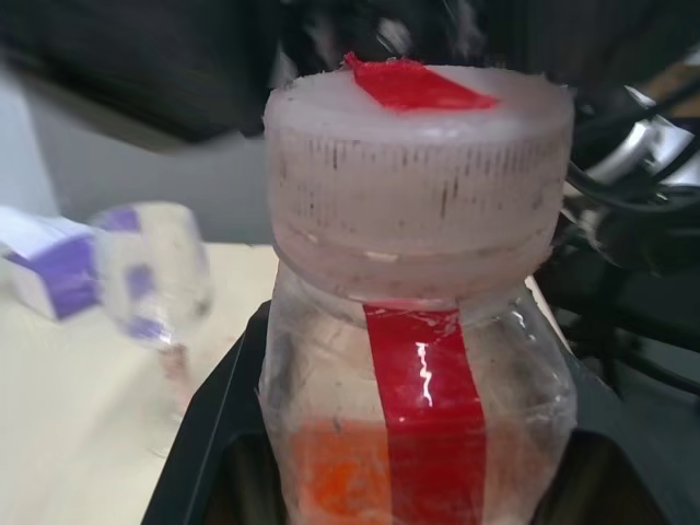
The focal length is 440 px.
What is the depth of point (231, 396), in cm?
6.5
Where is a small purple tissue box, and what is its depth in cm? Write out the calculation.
Location: (51, 281)
Opposite edges: (48, 248), (66, 316)
Size in the image = sqrt((66 - 48)^2 + (316 - 248)^2) = 70 px
Actual size: about 7.9 cm
Depth = focal length * actual size / size in the image = 440 * 7.9 / 70 = 49.7 cm
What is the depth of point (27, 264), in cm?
47.3
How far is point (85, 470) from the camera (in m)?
0.305
